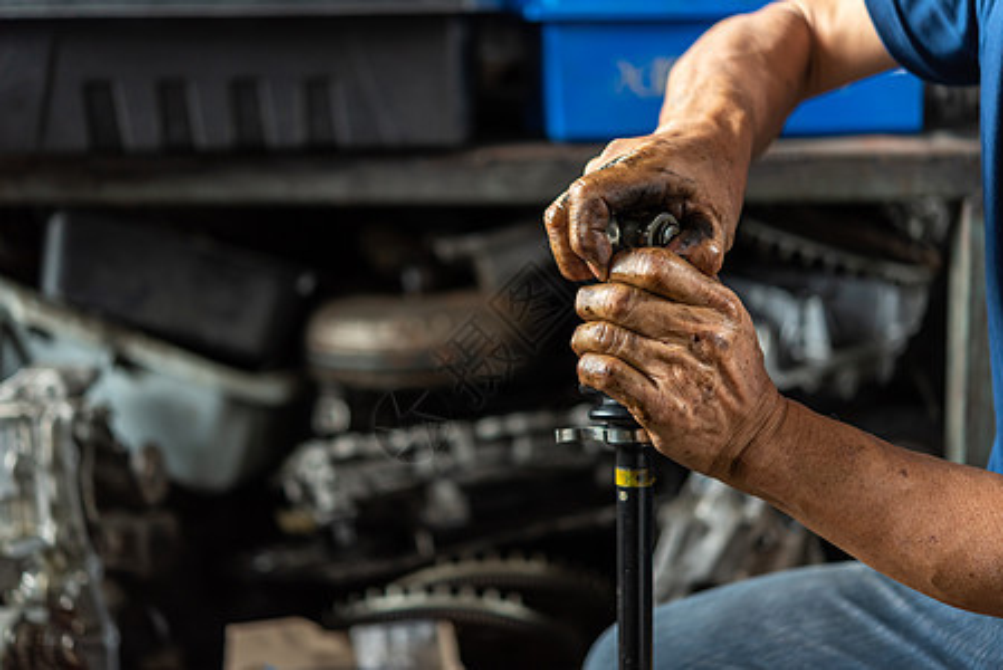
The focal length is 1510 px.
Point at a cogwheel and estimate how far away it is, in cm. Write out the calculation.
Pixel: (459, 613)
Edges: (333, 606), (581, 637)
Apparent span = sqrt((581 - 333)**2 + (637 - 606)**2) = 250 px
Real span ~ 28.0 cm
Depth = focal length * real span / apparent span = 1510 * 28.0 / 250 = 169.1 cm
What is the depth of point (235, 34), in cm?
157.7
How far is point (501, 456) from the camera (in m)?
1.712
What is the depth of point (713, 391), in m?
1.050
